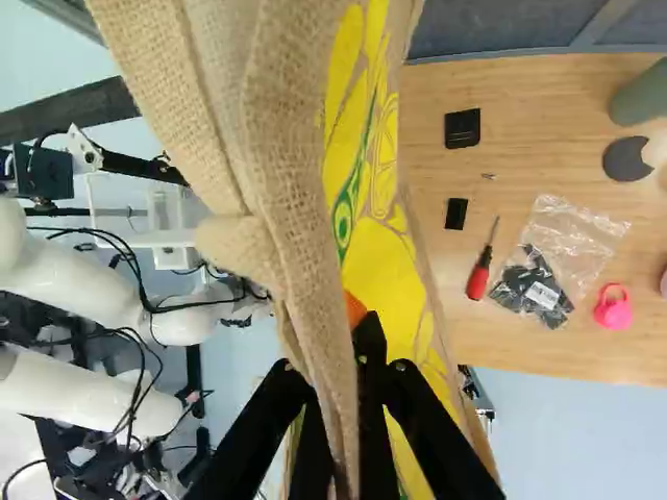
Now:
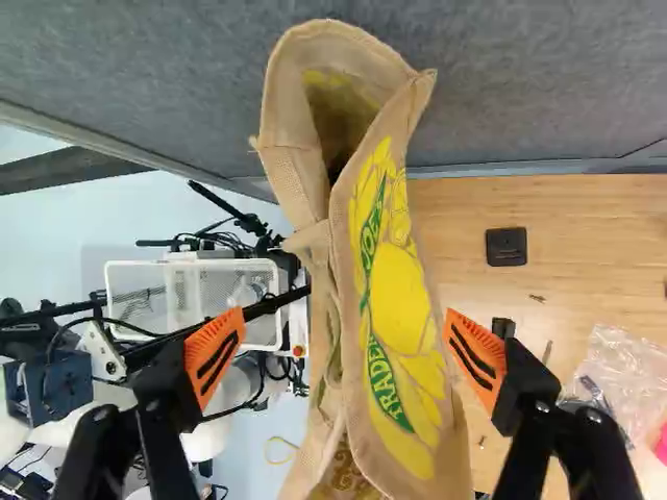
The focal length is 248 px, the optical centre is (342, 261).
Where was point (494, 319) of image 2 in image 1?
[450, 199]
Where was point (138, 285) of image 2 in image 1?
[120, 204]
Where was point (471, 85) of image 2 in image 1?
out of view
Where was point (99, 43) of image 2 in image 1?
out of view
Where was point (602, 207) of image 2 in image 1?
[547, 86]
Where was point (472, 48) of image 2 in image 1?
out of view
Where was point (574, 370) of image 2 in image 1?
[519, 240]
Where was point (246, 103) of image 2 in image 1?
out of view
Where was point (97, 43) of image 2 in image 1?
out of view
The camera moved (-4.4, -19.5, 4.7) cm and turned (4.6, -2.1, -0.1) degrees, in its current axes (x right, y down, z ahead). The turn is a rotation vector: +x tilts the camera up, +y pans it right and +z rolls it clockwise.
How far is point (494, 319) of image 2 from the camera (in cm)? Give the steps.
Same point in image 1: (450, 199)
Lens distortion: small
Without the rotation = (450, 199) rotated by (-4.6, 2.1, 0.1) degrees = (459, 219)
Disparity in y = 219 - 319 = -100 px
Pixels from centre = 219 - 261 = -42 px
Depth = (focal length * move down - pixels from centre * move ahead) / disparity = (248 * (-19.5) - (-42) * 4.7) / (-100) = (-4836 - (-197.4)) / (-100) = -4638.6 / (-100) = 46.4 cm
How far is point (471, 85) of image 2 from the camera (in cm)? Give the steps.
Same point in image 1: out of view, so can't triangulate
Depth: about 25.4 cm
